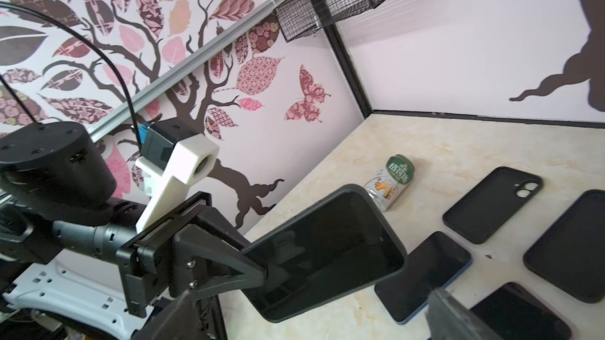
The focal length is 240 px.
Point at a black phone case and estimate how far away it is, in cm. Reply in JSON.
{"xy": [480, 213], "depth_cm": 40.5}
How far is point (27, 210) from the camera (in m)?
0.211
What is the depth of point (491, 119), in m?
0.565
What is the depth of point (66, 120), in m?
0.560
